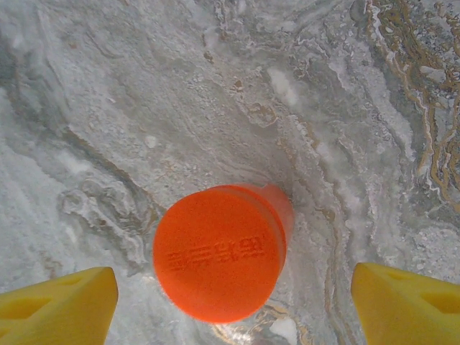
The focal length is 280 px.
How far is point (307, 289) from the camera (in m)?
0.202
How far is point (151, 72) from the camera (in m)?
0.234
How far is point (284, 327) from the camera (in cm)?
20.6
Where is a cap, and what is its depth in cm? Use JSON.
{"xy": [219, 251], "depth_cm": 10.4}
